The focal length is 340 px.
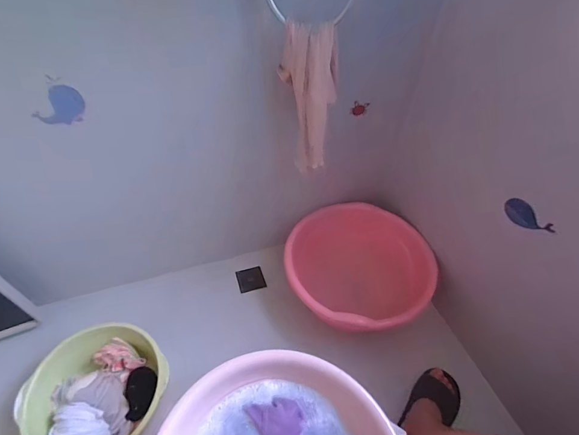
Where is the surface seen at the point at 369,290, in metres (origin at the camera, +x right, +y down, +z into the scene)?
(0.265, 0.248, 1.141)

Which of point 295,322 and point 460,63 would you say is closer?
point 460,63

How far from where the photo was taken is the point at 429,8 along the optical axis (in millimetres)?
932

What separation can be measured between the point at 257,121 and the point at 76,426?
1.06 meters

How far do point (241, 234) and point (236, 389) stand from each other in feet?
2.50

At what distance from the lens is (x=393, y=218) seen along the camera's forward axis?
3.748ft

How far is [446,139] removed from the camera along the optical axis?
3.499ft

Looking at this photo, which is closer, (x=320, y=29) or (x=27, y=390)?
(x=320, y=29)

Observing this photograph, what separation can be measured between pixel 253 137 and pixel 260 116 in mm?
79

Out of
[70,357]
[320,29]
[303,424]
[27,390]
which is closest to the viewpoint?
[303,424]

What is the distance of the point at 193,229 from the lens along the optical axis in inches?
52.70

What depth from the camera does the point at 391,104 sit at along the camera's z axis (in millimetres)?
1133

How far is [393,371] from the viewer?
1.16 meters

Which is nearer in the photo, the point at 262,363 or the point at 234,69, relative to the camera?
the point at 262,363

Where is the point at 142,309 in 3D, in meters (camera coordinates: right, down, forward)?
(-0.595, 0.372, 1.297)

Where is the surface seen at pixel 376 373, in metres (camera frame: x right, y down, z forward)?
(0.297, 0.545, 1.169)

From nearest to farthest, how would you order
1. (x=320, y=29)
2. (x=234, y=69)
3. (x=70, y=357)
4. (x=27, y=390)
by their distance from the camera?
(x=320, y=29) → (x=27, y=390) → (x=70, y=357) → (x=234, y=69)

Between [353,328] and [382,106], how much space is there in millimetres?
726

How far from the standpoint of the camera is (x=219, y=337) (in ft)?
4.38

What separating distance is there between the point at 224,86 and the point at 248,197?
1.321 ft

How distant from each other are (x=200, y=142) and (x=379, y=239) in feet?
2.40

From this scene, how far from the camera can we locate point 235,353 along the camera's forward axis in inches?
52.48

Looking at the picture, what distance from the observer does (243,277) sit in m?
1.25
